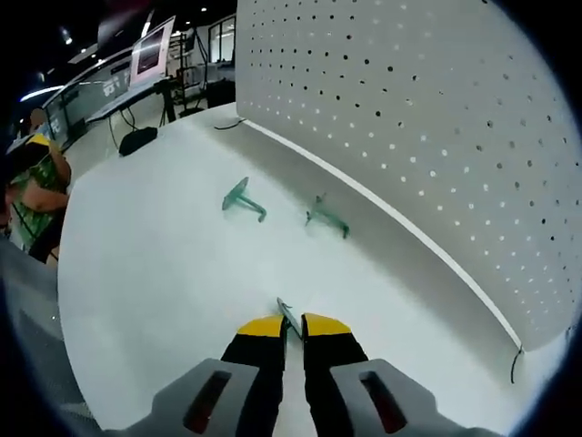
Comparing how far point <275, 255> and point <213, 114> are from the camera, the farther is point <213, 114>.
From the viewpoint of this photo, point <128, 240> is 6.1 inches away.
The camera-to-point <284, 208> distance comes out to 7.9 inches.
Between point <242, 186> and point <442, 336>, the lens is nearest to point <442, 336>.
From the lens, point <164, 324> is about 4.5 inches away.
